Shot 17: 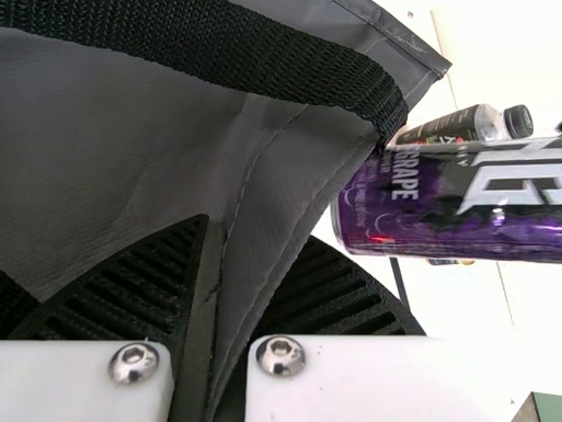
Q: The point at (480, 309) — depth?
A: 68.2 cm
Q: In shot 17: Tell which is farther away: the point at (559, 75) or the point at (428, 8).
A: The point at (428, 8)
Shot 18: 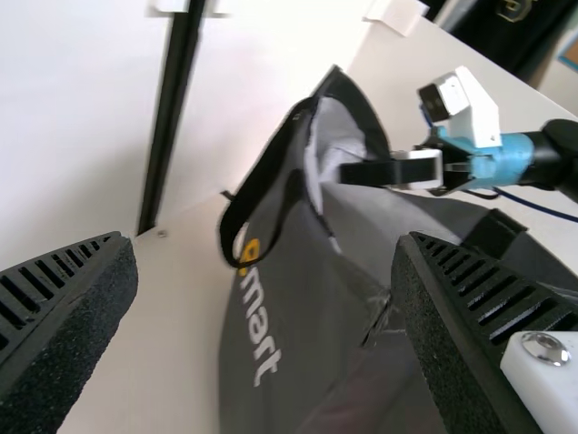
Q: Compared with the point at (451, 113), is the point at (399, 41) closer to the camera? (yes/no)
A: No
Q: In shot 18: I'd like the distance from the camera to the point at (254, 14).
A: 42.4 cm
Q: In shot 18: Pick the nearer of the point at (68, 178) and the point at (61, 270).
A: The point at (61, 270)
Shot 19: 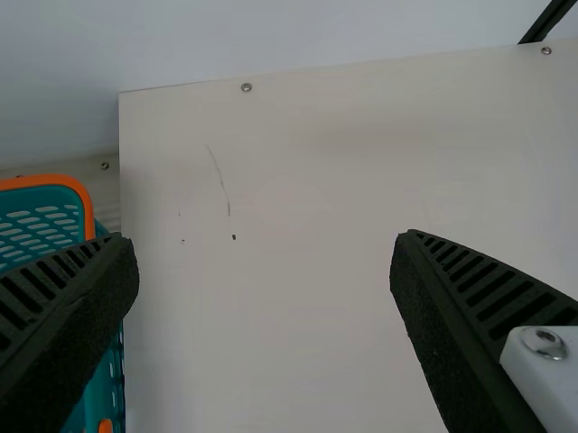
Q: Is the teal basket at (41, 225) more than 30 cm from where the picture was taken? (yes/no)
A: Yes
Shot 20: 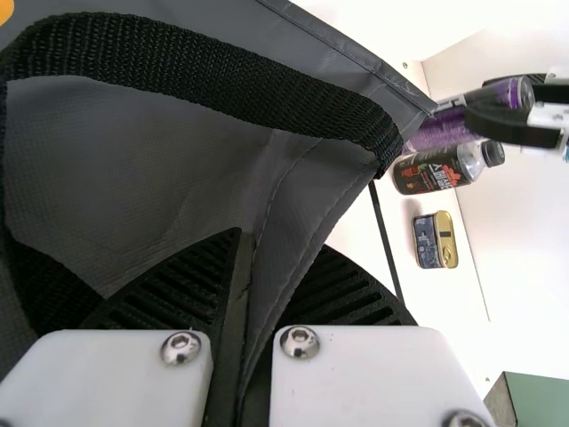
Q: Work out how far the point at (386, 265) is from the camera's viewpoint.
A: 53.6 cm
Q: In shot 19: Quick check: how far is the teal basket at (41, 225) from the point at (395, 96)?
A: 50.2 cm
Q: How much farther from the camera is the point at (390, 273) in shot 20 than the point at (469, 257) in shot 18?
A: 44.5 cm
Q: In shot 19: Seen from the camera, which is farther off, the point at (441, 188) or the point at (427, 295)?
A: The point at (441, 188)
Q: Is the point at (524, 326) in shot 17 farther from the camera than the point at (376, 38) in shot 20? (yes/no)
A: Yes
